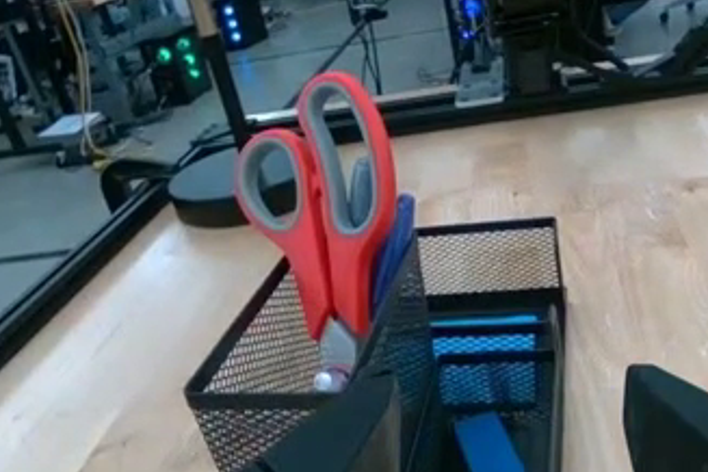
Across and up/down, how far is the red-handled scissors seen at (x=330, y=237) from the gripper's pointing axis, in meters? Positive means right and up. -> -0.055, -0.027
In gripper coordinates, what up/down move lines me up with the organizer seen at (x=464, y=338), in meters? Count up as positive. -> -0.112
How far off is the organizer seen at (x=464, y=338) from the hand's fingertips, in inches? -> 10.8
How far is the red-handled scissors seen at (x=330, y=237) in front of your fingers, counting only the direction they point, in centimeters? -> 16.4
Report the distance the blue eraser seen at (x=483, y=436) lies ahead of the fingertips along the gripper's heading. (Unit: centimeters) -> 17.3
